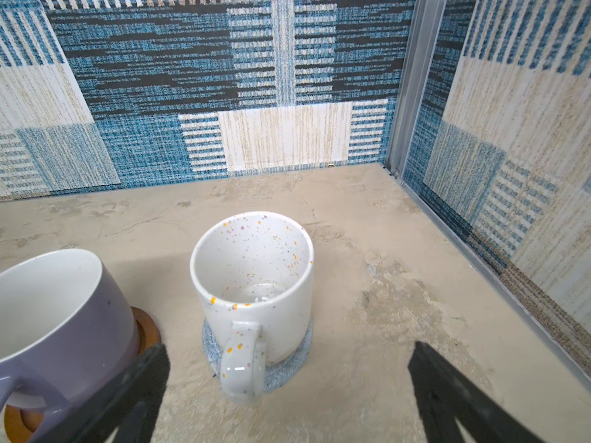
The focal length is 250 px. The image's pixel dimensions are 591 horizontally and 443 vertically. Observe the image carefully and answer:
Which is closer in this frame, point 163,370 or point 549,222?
point 163,370

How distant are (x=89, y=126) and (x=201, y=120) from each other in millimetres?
193

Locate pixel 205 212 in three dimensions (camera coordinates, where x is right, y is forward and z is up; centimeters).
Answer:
(-14.5, 39.5, 1.4)

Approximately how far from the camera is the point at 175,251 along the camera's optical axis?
330 millimetres

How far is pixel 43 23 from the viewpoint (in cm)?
34.9

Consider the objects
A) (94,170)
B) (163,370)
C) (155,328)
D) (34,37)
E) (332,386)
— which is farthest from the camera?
(94,170)

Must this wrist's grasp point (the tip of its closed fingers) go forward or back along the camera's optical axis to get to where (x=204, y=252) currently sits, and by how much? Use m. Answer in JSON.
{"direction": "forward", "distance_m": 0.100}

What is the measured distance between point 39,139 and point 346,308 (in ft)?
1.89

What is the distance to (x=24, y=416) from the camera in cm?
18.6

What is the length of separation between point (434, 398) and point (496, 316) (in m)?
0.24

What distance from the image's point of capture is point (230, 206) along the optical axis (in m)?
0.41

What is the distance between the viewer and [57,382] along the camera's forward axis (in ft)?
0.52

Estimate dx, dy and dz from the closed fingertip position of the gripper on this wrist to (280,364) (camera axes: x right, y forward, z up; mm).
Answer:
(-11, 122, -66)

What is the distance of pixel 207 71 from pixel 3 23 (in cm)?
27.9

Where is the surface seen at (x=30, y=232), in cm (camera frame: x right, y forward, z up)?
(-40.1, 36.6, -1.5)

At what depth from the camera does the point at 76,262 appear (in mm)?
201

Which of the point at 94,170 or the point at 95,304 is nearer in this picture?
the point at 95,304

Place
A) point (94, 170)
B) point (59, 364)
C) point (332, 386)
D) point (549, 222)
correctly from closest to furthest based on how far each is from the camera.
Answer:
point (59, 364), point (332, 386), point (549, 222), point (94, 170)

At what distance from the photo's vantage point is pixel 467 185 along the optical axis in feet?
1.25

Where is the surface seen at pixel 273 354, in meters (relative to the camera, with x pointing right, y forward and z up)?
(-0.017, 0.189, -0.094)

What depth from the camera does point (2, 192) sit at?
1.506ft

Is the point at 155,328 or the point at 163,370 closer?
the point at 163,370

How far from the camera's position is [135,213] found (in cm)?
39.7

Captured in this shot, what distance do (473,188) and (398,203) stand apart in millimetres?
102

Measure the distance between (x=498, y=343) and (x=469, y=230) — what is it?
0.19 m

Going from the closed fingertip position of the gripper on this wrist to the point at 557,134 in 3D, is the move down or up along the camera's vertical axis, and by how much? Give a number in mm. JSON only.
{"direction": "up", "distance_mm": 131}

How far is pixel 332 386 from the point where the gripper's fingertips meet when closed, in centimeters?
14.3
